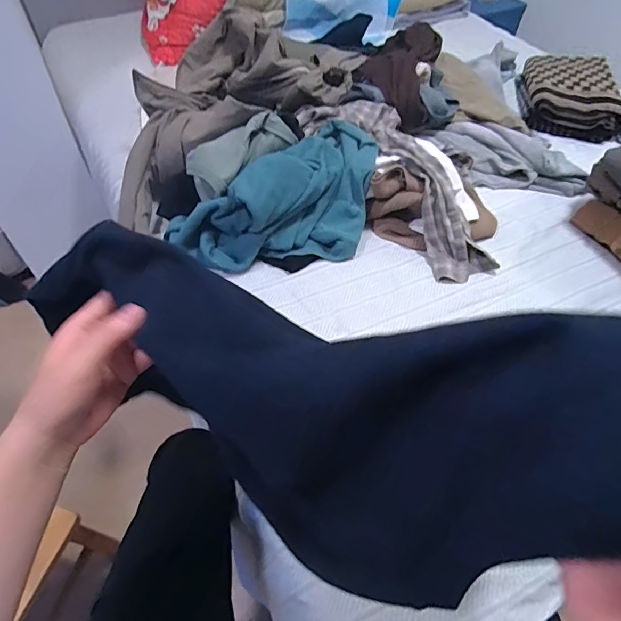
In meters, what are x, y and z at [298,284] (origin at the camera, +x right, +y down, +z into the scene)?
(-0.023, -0.049, 0.800)

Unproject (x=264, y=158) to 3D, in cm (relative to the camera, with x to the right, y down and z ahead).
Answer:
(-8.2, -27.5, 77.0)

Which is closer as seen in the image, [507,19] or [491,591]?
[491,591]

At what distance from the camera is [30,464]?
306 millimetres

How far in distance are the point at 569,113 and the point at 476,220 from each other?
543 mm

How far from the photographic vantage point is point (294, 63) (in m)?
1.015

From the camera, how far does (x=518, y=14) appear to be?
202.9 centimetres

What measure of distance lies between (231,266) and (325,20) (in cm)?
113.1

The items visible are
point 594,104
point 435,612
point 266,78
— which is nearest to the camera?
point 435,612

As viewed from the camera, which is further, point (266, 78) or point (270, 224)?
point (266, 78)

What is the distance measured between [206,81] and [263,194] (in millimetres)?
444

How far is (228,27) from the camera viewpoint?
1.049 m

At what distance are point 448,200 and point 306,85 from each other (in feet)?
1.333

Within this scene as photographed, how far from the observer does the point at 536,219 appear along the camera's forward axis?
0.938 meters

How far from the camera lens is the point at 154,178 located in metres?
0.903

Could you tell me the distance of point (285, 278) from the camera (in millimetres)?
812

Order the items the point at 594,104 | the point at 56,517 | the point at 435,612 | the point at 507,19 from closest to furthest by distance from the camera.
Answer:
the point at 435,612 < the point at 56,517 < the point at 594,104 < the point at 507,19

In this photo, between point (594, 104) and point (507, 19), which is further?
point (507, 19)

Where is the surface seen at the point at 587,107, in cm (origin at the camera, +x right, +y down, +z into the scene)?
(73.7, -54.0, 113.5)

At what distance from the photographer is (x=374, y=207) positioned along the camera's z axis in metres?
0.871

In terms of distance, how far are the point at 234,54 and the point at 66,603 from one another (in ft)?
4.239

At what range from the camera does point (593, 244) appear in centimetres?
89.6

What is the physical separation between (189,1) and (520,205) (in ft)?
3.605
